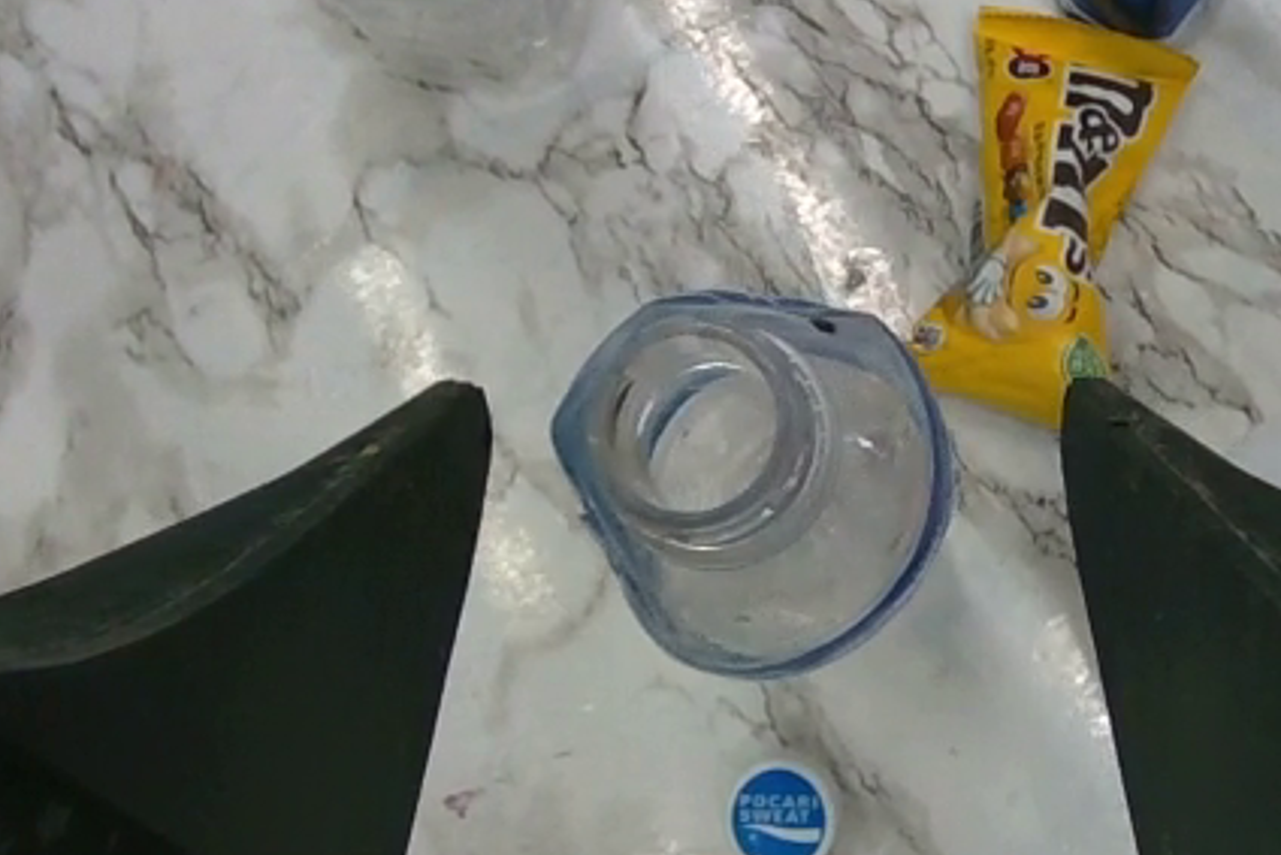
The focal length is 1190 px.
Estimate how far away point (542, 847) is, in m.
0.32
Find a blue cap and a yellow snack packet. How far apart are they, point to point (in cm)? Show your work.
Blue cap: at (780, 805), depth ≈ 30.4 cm
Yellow snack packet: at (1083, 98), depth ≈ 33.2 cm
Offset across the image ≈ 20.3 cm
Depth offset = 33.2 - 30.4 = 2.8 cm
Distance = √(offset across the image² + depth offset²) = √(20.3² + 2.8²) = 20.5 cm
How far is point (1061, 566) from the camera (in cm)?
32.7
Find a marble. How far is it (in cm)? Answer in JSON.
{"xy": [194, 240], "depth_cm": 37.9}
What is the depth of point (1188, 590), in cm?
9.7
